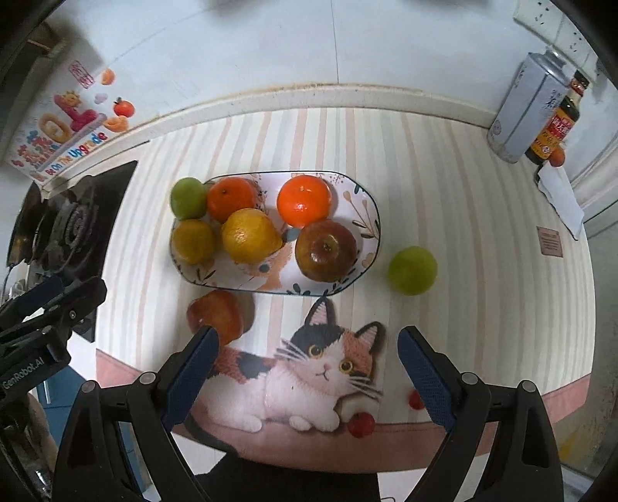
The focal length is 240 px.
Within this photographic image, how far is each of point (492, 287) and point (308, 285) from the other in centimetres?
25.0

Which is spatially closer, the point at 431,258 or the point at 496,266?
the point at 431,258

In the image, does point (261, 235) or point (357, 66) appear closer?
point (261, 235)

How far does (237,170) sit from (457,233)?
13.32 inches

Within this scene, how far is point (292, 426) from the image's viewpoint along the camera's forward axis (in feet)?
0.796

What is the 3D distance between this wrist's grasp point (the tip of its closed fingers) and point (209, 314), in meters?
0.147

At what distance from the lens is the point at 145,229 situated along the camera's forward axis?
1.143ft

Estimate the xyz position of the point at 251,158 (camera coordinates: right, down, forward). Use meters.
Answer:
(-0.090, -0.168, 0.350)

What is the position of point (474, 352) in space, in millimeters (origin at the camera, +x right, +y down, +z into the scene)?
(212, 115, 234)

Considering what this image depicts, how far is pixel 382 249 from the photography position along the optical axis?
0.285m

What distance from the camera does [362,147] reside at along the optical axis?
1.077ft

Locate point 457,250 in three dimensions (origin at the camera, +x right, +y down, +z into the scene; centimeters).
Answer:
(19.8, -1.6, 27.0)

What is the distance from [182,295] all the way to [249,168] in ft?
0.711

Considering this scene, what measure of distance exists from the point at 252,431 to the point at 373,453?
15.8 centimetres

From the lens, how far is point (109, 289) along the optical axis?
1.085ft

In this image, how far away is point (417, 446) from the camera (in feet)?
0.696

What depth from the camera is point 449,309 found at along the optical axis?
25.4 centimetres

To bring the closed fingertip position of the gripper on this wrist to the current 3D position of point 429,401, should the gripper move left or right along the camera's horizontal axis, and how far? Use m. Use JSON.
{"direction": "right", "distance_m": 0.046}

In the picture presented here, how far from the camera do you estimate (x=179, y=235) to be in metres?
0.258

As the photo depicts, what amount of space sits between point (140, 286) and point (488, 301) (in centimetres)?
51.7

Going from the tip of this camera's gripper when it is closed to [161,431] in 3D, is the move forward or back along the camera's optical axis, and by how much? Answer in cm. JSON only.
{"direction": "back", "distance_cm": 8.5}

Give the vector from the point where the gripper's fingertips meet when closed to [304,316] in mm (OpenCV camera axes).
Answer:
(-4, 27, 148)

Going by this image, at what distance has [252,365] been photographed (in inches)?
10.61

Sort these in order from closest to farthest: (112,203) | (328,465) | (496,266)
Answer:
(328,465), (496,266), (112,203)

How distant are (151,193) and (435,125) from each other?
1.753ft

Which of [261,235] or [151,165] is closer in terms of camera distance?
[261,235]

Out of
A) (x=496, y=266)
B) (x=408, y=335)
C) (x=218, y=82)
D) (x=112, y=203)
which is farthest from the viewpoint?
(x=112, y=203)
